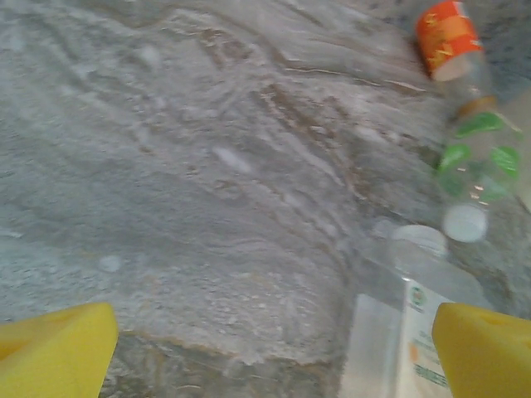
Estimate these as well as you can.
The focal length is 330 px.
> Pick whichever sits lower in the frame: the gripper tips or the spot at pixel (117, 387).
the spot at pixel (117, 387)
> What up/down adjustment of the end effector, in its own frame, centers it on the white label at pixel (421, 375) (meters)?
down: 0.100 meters
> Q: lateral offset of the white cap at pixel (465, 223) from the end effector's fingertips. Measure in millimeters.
right: 165 millimeters
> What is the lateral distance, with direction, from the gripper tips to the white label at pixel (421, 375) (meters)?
right: 0.086 meters
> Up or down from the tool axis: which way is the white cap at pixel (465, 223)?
down
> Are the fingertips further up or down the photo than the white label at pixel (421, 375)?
up
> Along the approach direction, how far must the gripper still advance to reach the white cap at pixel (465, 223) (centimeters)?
about 17.4 centimeters
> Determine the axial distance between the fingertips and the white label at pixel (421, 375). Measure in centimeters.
about 5.6 centimeters
